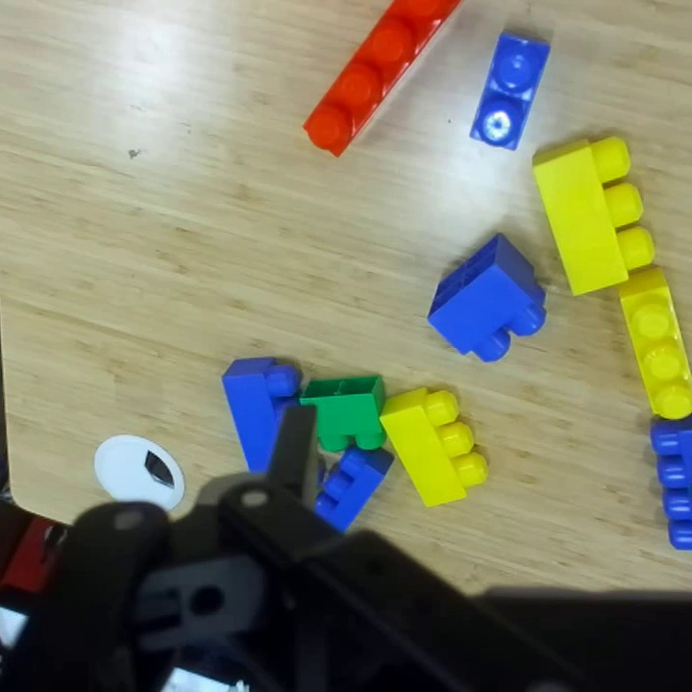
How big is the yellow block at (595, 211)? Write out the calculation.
Physical span ≈ 9.8 cm
Edges: (574, 142), (618, 283)
Span in the image = √((618 - 574)² + (283 - 142)²) = 148 px
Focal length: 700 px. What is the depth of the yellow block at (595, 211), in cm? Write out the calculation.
Distance = focal length × physical span / span in the image = 700 × 9.8 / 148 = 46.4 cm
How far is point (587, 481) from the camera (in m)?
0.598
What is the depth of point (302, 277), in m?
0.567
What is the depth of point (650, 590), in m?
0.638
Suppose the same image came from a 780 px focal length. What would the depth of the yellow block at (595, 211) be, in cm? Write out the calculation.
Distance = focal length × physical span / span in the image = 780 × 9.8 / 148 = 51.6 cm
